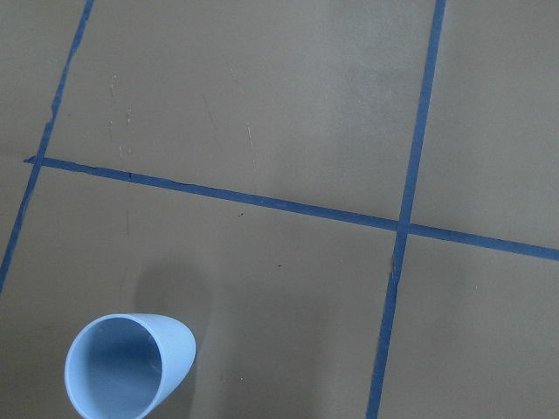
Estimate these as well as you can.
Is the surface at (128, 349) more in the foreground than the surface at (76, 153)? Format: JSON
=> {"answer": true}
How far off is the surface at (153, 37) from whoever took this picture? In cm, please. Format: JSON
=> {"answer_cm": 45.8}
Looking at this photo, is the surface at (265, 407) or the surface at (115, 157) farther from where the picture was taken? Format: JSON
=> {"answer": "surface at (115, 157)"}
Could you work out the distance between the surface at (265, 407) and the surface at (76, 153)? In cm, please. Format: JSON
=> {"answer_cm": 33.0}
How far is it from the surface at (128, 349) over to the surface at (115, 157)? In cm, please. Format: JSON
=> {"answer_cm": 20.0}
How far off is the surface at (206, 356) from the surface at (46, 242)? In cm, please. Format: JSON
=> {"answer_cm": 21.1}
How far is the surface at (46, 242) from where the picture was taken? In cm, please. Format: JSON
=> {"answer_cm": 42.8}
